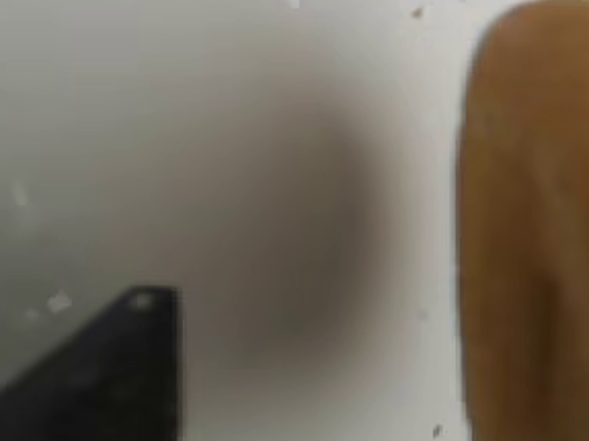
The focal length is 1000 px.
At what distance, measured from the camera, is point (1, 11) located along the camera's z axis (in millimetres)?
142

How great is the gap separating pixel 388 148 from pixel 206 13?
0.147 feet

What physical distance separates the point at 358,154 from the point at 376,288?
1.09 inches

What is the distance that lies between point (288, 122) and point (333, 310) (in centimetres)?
3.9

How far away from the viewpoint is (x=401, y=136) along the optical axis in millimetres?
182

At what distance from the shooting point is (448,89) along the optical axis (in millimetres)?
184

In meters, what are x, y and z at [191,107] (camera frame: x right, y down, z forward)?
(-0.016, -0.018, 0.160)

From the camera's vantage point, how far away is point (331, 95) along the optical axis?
0.565ft

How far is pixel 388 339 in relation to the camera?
0.647 ft

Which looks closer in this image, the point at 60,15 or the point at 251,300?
the point at 60,15

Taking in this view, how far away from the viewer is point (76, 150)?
154 millimetres

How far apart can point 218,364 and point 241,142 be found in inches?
1.57

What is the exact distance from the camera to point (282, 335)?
0.18 metres

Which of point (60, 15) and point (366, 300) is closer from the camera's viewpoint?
point (60, 15)

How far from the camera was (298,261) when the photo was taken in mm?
180

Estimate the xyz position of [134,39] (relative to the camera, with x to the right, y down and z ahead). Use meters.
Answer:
(-0.024, -0.027, 0.152)

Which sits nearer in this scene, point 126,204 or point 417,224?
point 126,204

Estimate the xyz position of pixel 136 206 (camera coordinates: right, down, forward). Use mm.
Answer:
(-24, -2, 161)

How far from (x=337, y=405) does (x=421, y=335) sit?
0.84 inches

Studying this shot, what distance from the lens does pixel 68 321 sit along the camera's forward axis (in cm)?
16.3
